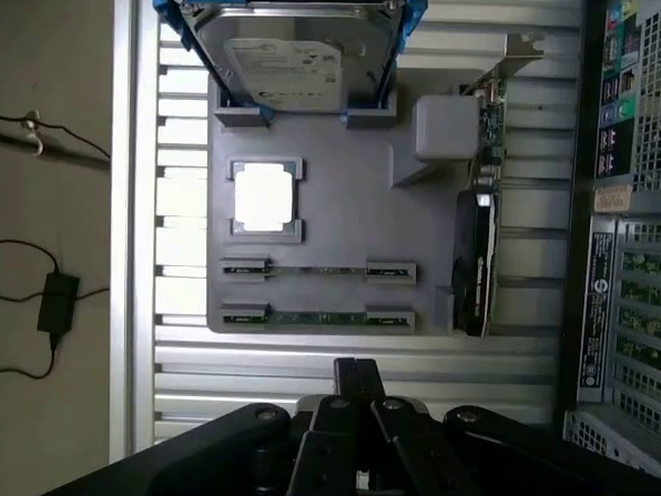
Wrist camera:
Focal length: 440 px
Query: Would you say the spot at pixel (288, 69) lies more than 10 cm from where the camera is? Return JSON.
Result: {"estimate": true}
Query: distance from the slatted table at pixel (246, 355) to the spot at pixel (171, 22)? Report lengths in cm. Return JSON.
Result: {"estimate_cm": 24.5}
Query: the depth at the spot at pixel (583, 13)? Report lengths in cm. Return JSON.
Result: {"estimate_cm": 32.7}
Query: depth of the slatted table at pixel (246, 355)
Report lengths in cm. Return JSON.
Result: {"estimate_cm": 35.1}
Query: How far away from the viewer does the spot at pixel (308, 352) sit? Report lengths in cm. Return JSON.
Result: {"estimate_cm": 35.1}
